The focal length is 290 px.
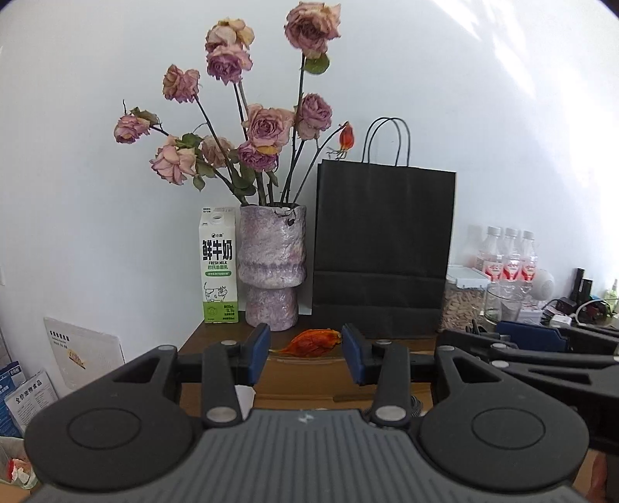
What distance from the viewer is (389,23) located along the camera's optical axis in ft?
1.627

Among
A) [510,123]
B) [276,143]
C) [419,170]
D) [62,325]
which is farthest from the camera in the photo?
[62,325]

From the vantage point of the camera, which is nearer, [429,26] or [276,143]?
[276,143]

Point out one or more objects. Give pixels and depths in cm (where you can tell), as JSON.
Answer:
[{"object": "black paper bag", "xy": [383, 248], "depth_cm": 51.6}, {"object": "dried orange flower bud", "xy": [315, 343]}, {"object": "milk carton", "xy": [219, 267], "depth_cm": 54.9}]

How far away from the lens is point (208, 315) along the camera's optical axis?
0.566 metres

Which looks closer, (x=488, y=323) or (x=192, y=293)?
(x=488, y=323)

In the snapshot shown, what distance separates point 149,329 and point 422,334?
0.694 metres

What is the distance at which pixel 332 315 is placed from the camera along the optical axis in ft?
1.773

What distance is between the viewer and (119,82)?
0.549 metres

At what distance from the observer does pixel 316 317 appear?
54.2 cm

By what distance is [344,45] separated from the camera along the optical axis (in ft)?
1.703

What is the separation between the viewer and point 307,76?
1.778 feet

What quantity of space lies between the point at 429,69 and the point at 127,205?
0.806 meters

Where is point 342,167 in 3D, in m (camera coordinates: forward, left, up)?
(0.498, -0.062, 0.163)

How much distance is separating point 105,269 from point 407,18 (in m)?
1.036

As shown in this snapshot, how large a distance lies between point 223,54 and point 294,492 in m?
0.419

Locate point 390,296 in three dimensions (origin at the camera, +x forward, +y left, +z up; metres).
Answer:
(0.530, -0.158, -0.073)

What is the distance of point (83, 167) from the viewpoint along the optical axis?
60.7 centimetres
